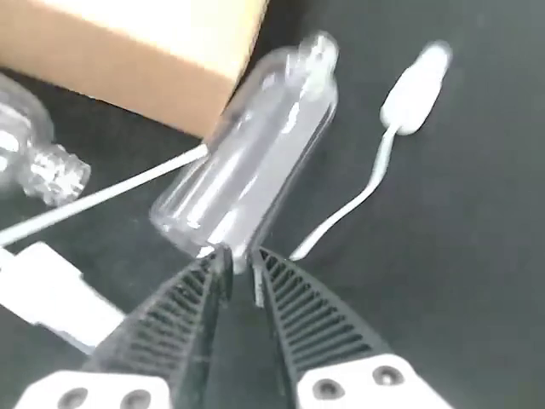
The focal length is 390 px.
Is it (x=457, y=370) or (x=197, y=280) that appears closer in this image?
(x=197, y=280)

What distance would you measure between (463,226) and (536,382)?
8.9 centimetres

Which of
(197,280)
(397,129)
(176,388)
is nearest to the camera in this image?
(176,388)

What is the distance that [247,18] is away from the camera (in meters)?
0.14

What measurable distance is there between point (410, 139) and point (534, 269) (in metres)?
0.10

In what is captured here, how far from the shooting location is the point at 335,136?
0.684ft

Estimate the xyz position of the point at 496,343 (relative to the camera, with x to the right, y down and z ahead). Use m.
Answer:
(0.119, 0.075, 0.202)

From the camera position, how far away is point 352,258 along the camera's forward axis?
19.0cm

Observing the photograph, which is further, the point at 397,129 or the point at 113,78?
the point at 397,129

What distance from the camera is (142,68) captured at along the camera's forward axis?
0.455ft

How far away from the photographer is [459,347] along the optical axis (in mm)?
194

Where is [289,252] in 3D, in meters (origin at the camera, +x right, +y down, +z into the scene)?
(0.010, 0.024, 0.181)

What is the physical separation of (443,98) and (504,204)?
2.94 inches

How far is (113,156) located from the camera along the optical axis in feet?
0.55

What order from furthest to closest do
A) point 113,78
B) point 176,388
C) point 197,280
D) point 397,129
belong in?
point 397,129
point 113,78
point 197,280
point 176,388

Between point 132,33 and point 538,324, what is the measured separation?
0.799ft

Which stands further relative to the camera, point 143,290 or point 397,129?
point 397,129

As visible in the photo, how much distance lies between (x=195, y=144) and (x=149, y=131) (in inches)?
0.83

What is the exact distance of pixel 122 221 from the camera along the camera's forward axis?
0.530 ft

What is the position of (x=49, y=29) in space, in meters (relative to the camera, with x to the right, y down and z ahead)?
(-0.074, -0.058, 0.131)

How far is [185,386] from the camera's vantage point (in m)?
0.08

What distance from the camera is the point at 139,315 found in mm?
97

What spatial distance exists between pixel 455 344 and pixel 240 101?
0.16 meters
